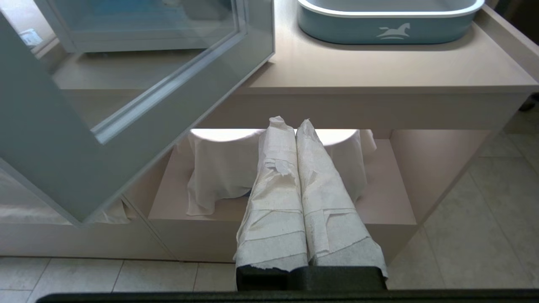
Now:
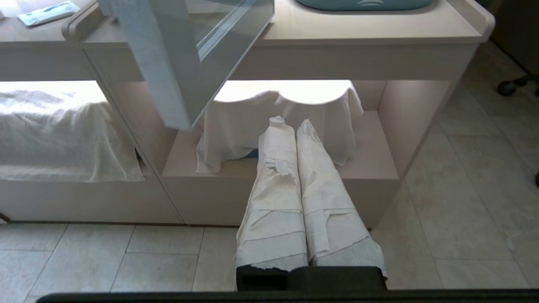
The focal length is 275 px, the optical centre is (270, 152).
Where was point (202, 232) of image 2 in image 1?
[196, 269]
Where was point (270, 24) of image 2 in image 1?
[269, 64]
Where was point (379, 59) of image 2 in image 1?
[404, 109]
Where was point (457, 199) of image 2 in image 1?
[475, 231]
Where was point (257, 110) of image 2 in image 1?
[254, 149]
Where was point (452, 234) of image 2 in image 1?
[471, 272]
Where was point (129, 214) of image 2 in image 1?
[116, 251]
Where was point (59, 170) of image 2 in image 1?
[33, 211]
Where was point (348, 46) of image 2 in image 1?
[366, 95]
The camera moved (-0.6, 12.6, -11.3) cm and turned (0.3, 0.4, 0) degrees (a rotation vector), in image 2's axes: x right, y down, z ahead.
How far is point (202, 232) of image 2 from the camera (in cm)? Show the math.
Same point in image 1: (196, 269)
Lens distortion: small
Without the rotation = (196, 269) rotated by (-0.3, -0.4, 0) degrees = (194, 271)
Disparity in y = 271 - 232 = 39 px
Pixels from centre = 271 - 152 = 119 px
Depth = (focal length * move down - pixels from centre * move ahead) / disparity = (275 * 12.6 - 119 * (-11.3)) / 39 = (3465 - (-1344.7)) / 39 = 4809.7 / 39 = 123.3 cm
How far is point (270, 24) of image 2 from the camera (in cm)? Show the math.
Same point in image 1: (269, 64)
Lens distortion: small
Without the rotation = (269, 64) rotated by (-0.3, -0.4, 0) degrees = (267, 66)
Disparity in y = 66 - 24 = 42 px
Pixels from centre = 66 - 152 = -86 px
Depth = (focal length * move down - pixels from centre * move ahead) / disparity = (275 * 12.6 - (-86) * (-11.3)) / 42 = (3465 - 971.8) / 42 = 2493.2 / 42 = 59.4 cm
